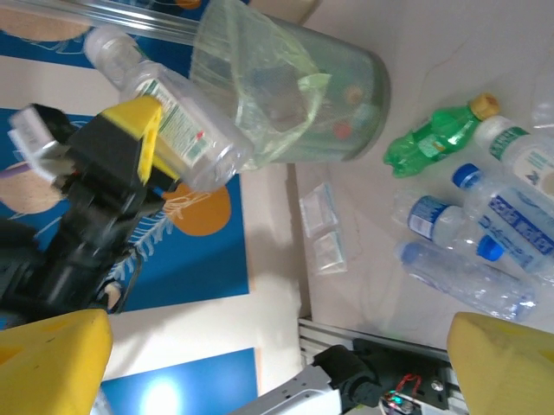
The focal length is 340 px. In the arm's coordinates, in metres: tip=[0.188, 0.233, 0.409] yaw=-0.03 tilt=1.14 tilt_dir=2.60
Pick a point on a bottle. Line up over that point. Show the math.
Bottle: at (445, 133)
Spot straight below the gripper: right of the image
Gap right in the image ≈ -0.200 m
Gap up in the image ≈ 0.127 m
Image right, in the arm's axes = (cos(yaw), sin(yaw)) = (cos(-0.03), sin(-0.03)) = (1.000, -0.030)
Image up, in the arm's axes = (-sin(yaw), cos(yaw)) = (0.030, 1.000)
Move = gap right × image right + gap up × image up = -0.200 × (1.000, -0.030) + 0.127 × (0.030, 1.000) = (-0.196, 0.133) m
Target = tip + move = (0.188, 0.233) + (-0.196, 0.133) = (-0.008, 0.366) m
Length of the move = √((-0.196)² + 0.133²) = 0.237 m
Lined up already (within 0.02 m)? 0.237 ≥ 0.02, so no
